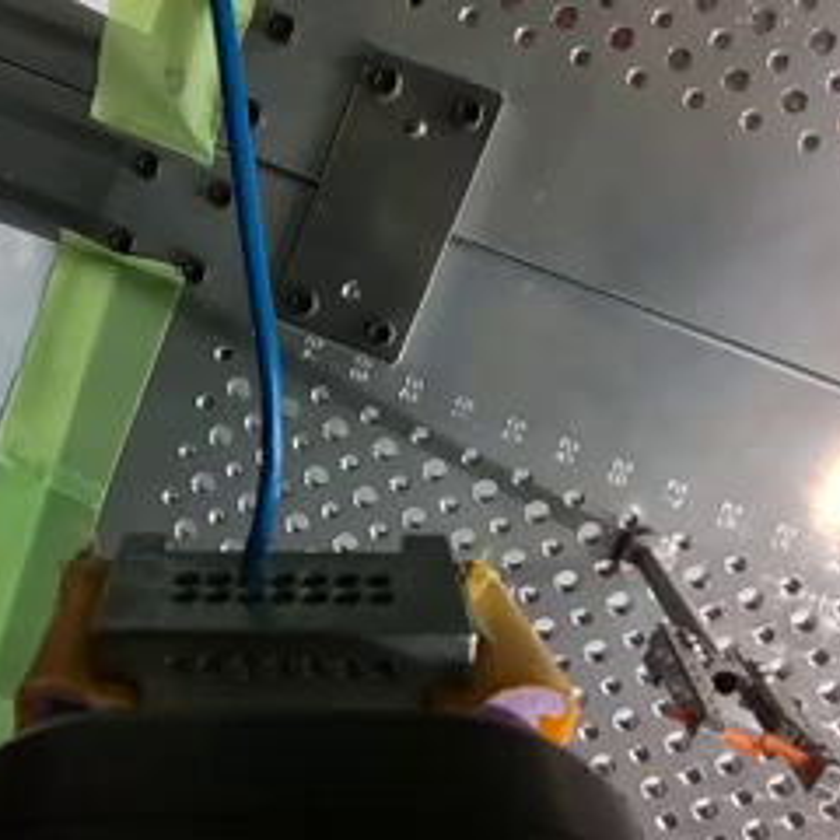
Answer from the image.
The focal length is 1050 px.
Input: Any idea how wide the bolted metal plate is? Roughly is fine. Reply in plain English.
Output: 50 millimeters or so.
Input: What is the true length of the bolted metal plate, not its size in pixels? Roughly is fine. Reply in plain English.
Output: 99 millimeters or so.
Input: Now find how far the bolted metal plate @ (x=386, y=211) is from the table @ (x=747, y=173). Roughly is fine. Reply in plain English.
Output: Estimated: 121 millimeters.
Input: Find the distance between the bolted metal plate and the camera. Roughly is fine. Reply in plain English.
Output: It's 376 millimeters away.
